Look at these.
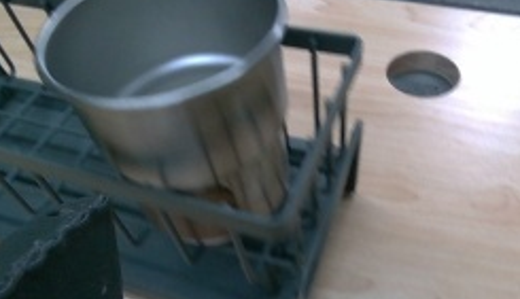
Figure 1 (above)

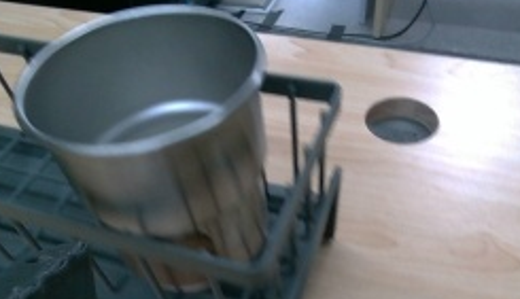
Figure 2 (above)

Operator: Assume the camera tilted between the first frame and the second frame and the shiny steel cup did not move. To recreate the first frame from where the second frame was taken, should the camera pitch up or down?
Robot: Down
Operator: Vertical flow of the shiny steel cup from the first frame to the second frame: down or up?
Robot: Down
